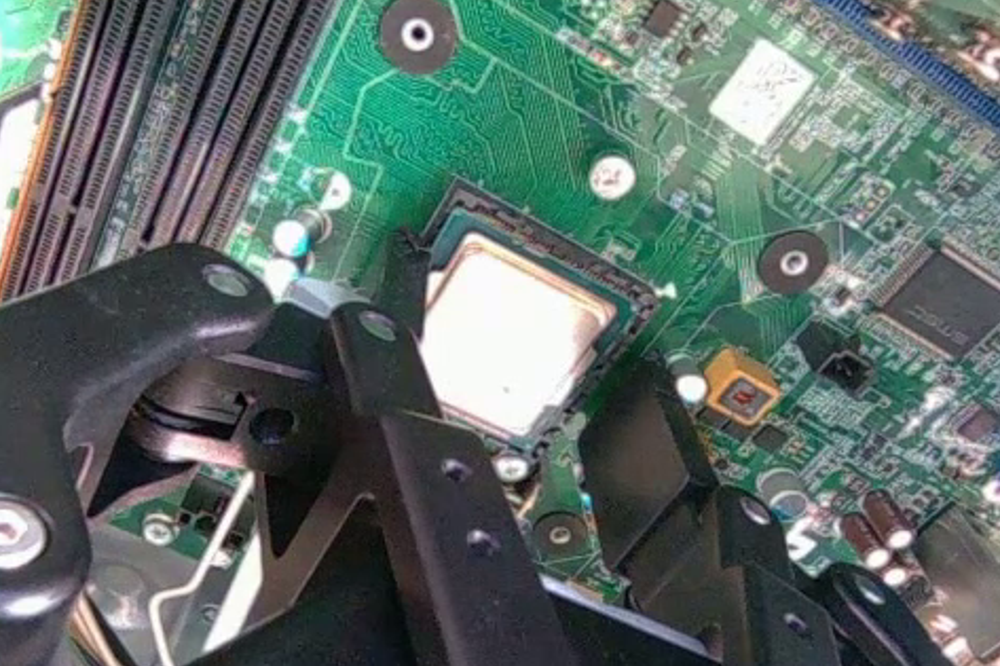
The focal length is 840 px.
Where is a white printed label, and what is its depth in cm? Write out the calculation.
Location: (770, 83)
Edge pixels: (734, 72), (790, 113)
Size in the image = sqrt((790 - 734)**2 + (113 - 72)**2) = 69 px
True size ~ 1.1 cm
Distance = focal length * true size / size in the image = 840 * 1.1 / 69 = 13.4 cm
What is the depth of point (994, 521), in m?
0.17
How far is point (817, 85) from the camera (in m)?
0.13
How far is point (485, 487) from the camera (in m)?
0.09
